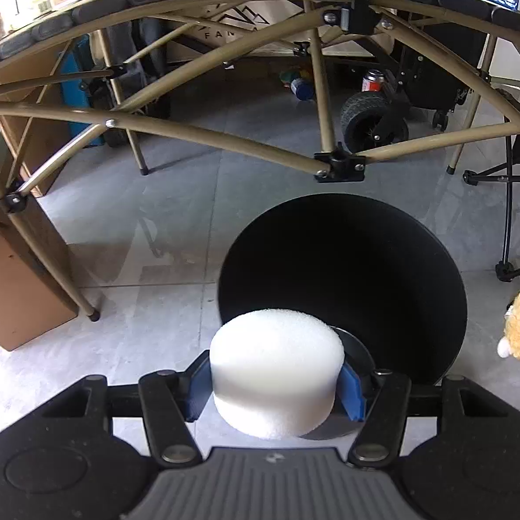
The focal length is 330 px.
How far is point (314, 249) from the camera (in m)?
0.374
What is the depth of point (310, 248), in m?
0.372
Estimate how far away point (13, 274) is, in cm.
40.0
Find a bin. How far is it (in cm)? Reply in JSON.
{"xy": [344, 287], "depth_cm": 42.3}
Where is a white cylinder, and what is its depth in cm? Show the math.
Location: (276, 371)
Edge pixels: (211, 374), (338, 374)
Apparent span = 338 - 211 = 127 px
Real span ≈ 4.8 cm
Distance = focal length * real span / apparent span = 330 * 4.8 / 127 = 12.5 cm
